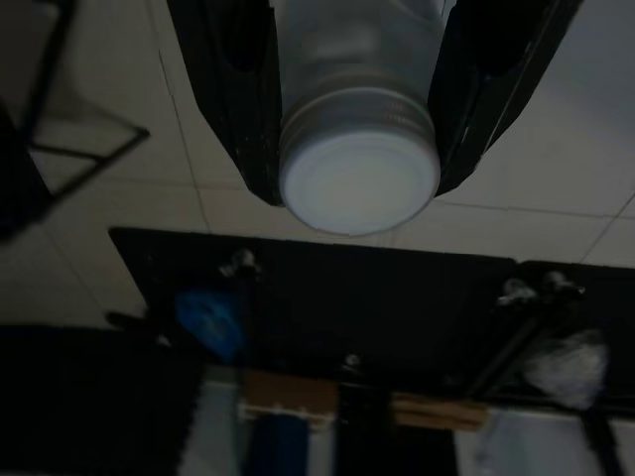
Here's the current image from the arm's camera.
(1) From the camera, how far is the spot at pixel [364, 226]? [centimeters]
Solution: 9.3
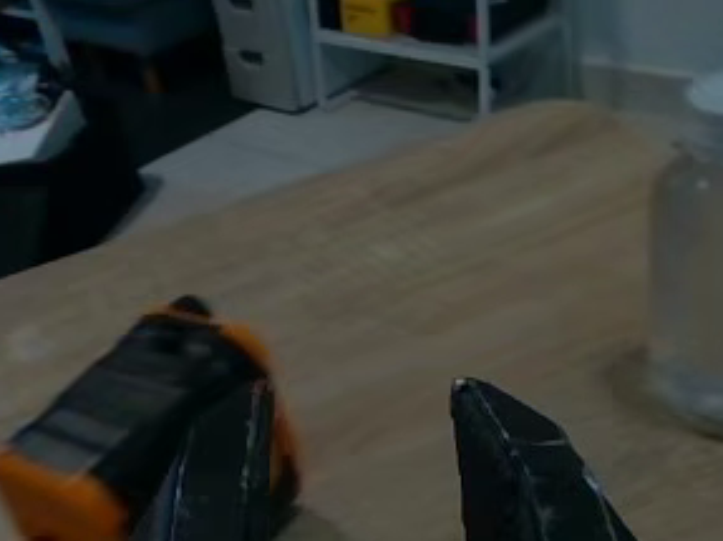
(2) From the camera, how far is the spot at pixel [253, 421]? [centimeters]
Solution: 9.6
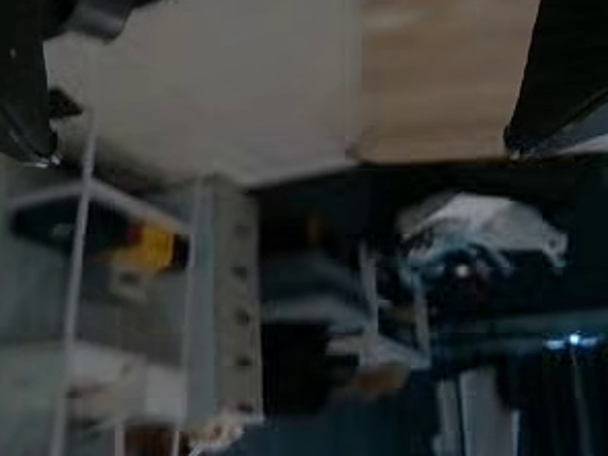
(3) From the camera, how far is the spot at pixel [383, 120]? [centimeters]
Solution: 54.4
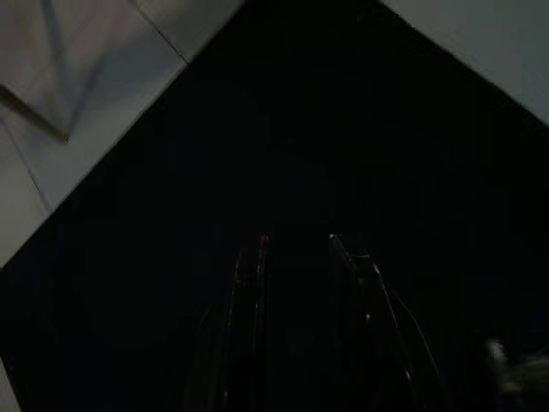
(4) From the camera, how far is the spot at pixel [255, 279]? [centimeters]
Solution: 8.0
